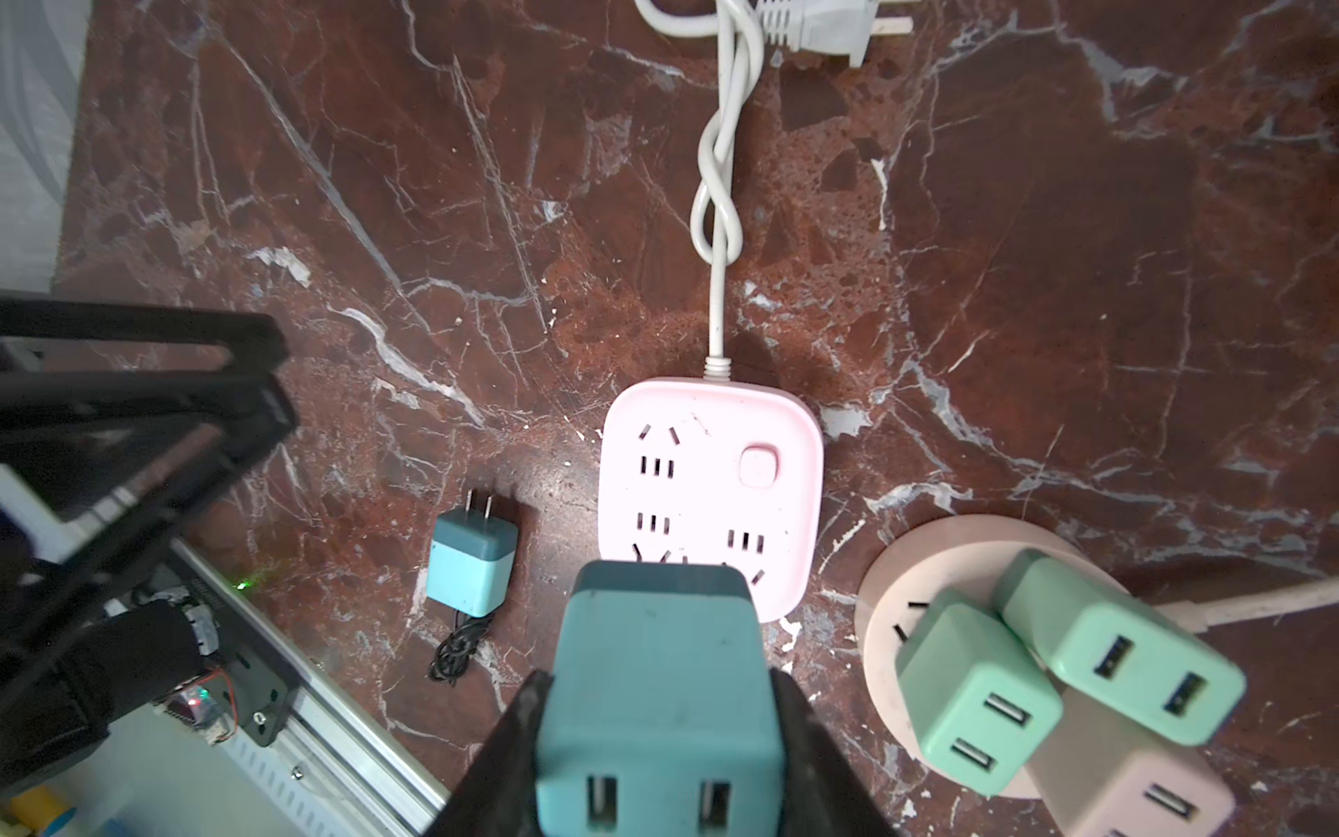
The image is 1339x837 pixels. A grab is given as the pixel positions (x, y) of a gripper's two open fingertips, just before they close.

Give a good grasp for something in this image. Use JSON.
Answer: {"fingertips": [[426, 541], [540, 598]]}

